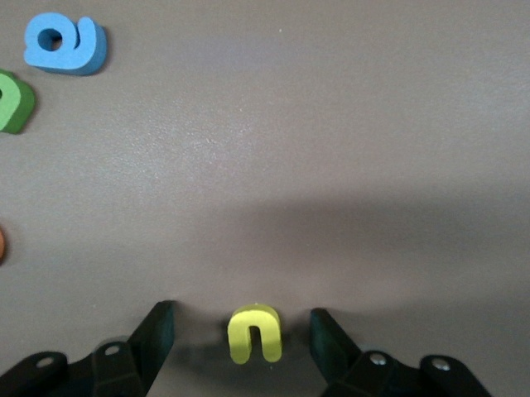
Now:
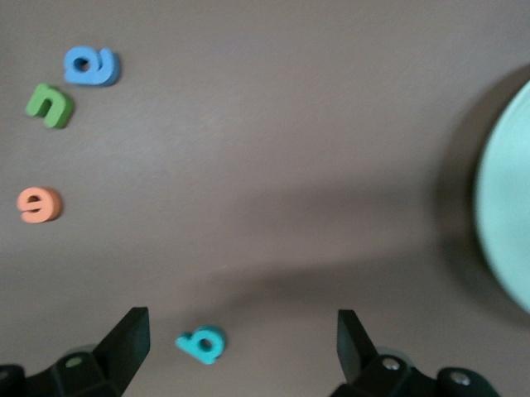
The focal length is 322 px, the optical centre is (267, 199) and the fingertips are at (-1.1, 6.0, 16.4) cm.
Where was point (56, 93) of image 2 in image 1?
[11, 80]
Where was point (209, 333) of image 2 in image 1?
out of view
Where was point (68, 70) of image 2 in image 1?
[30, 47]
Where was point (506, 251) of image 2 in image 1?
out of view
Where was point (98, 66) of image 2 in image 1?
[74, 43]
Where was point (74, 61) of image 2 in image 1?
[39, 34]
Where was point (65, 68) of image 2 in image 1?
[26, 43]
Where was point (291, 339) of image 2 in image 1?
out of view
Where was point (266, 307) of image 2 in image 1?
out of view
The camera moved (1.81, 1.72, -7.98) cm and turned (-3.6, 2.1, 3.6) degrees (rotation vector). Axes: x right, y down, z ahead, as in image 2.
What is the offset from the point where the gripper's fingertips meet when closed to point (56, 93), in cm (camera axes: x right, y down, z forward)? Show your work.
Match in image 1: (11, 80)
Lens distortion: small
Without the rotation = (11, 80) rotated by (3.6, -2.1, -3.6) degrees = (-24, 70)
Parallax in x = -24 - 56 = -80 px
Pixels from centre = -24 - 267 = -291 px
Depth = (focal length × move right - pixels from centre × move ahead) / parallax = (322 × 1.81 - (-291) × (-7.98)) / (-80) = (582.82 - 2322.18) / (-80) = -1739.36 / (-80) = 21.7 cm
Right of the camera ≈ -14.4 cm
Down from the camera ≈ -7.3 cm
Offset = (right, down, depth) - fingertips = (-14.4, -7.3, 21.7) - (-1.1, 6.0, 16.4) = (-13.3, -13.3, 5.3) cm
Between the fingers? no
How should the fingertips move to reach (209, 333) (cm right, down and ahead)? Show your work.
Match in image 1: out of view, so can't triangulate
Depth ≈ 23.5 cm
Right of the camera = (x - centre x) × depth / focal length = (209 - 267) × 23.5 / 322 = -4.2 cm
Down from the camera = (y - centre y) × depth / focal length = (333 - 199) × 23.5 / 322 = 9.8 cm
Offset = (right, down, depth) - fingertips = (-4.2, 9.8, 23.5) - (-1.1, 6.0, 16.4) = (-3.1, 3.8, 7.1) cm
Between the fingers? no
